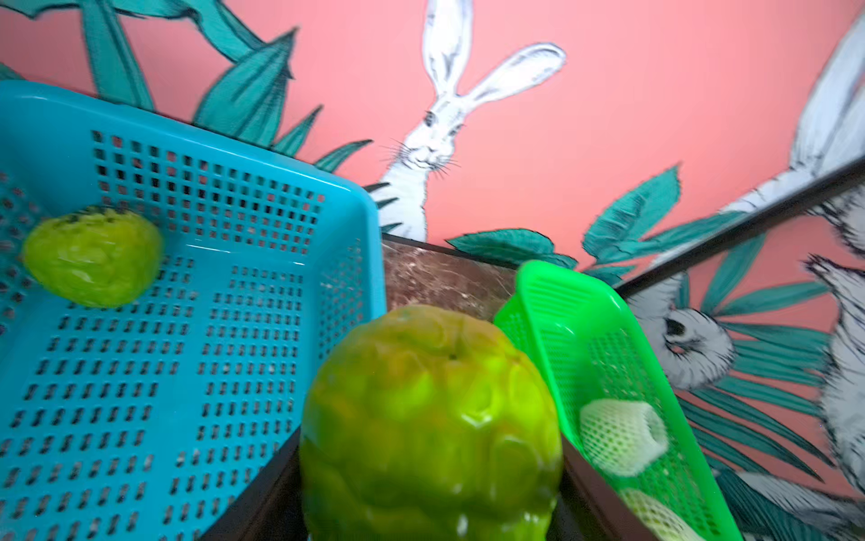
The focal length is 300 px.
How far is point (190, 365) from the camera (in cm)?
24.6
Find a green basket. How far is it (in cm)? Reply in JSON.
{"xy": [566, 318], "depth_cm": 53.0}
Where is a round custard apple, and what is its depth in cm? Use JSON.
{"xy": [430, 444], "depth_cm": 5.9}
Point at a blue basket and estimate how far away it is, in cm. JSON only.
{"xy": [154, 393], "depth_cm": 23.2}
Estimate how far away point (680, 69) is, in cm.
33.9
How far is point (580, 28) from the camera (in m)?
0.29
